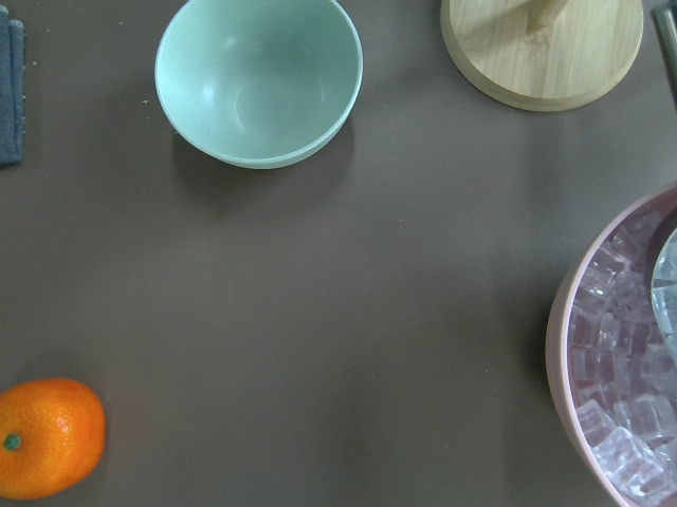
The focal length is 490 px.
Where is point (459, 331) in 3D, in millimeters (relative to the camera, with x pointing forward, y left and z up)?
(339, -83, -55)

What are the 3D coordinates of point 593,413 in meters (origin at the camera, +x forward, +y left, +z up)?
(0.279, -0.145, -0.093)

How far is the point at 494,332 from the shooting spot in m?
0.338

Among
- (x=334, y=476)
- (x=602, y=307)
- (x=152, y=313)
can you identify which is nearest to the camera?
(x=602, y=307)

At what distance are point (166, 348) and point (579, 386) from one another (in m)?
0.277

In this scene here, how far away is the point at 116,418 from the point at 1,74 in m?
0.273

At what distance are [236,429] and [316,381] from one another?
0.063m

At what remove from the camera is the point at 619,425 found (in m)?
0.272

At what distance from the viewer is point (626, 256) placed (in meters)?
0.277

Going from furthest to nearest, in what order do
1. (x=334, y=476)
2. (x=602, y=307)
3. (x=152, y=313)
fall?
(x=152, y=313), (x=334, y=476), (x=602, y=307)

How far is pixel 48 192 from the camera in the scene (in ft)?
1.202

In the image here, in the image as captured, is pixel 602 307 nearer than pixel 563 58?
Yes

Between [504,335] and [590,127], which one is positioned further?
[590,127]

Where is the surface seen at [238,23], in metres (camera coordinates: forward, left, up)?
(0.348, 0.072, 0.163)

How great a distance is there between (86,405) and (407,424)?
21.1cm

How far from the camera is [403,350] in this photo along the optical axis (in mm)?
338

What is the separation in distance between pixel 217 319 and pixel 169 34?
0.195 meters

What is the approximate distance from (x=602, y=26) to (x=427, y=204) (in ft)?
0.613

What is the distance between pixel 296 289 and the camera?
1.141 feet

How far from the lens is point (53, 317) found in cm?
35.0

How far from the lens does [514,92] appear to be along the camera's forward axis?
0.356 meters

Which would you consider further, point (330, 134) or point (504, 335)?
point (504, 335)

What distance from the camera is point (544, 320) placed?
1.110 ft
